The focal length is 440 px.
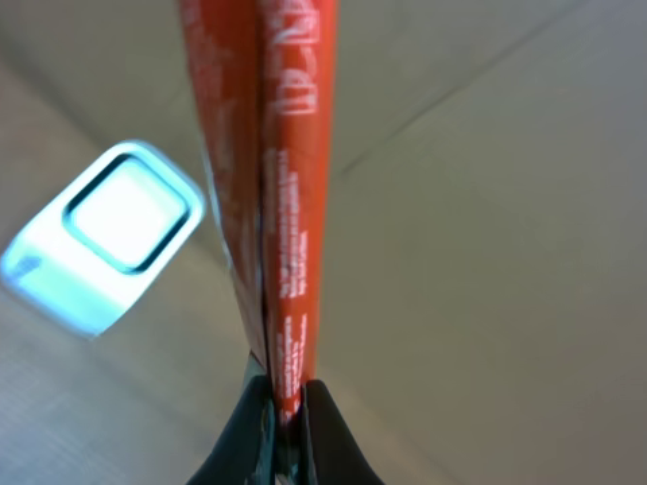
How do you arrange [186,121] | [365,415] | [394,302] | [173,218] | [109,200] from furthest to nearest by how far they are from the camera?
[365,415], [394,302], [186,121], [173,218], [109,200]

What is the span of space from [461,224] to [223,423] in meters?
0.266

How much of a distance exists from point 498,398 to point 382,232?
0.232 metres

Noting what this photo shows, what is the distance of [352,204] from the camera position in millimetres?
390

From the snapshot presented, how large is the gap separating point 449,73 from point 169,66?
0.223 m

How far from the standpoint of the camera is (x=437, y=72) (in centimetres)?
31.3

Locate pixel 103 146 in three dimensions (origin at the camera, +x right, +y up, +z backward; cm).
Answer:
(-21.6, 9.4, -41.3)

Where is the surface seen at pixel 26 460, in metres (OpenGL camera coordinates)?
(-0.188, -0.138, -0.263)

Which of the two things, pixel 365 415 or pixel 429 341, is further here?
pixel 365 415

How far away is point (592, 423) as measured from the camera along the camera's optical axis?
0.464m

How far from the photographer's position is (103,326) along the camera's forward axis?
1.029 ft

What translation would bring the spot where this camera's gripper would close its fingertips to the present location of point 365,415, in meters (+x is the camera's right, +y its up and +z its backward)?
(0.055, -0.164, -0.411)

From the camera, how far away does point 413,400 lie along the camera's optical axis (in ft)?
1.673

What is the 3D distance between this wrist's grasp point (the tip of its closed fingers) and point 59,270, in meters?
0.256

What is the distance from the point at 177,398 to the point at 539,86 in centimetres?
35.9

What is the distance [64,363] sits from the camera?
30.4 cm

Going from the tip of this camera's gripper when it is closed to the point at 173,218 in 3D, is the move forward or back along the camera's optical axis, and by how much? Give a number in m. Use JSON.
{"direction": "forward", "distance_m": 0.236}

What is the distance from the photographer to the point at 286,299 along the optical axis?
3.00 inches

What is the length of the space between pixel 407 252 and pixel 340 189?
3.36 inches

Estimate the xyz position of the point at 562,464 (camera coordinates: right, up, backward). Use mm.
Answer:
(271, -252, -513)

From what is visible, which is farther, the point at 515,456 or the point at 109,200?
the point at 515,456

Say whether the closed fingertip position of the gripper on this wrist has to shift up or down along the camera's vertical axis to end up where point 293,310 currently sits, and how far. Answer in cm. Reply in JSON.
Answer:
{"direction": "up", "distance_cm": 2.2}

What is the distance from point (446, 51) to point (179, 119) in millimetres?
226

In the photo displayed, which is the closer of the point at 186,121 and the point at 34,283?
the point at 34,283

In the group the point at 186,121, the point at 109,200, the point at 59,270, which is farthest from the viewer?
the point at 186,121

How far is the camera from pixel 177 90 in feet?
1.198

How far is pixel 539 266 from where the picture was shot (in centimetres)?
38.0
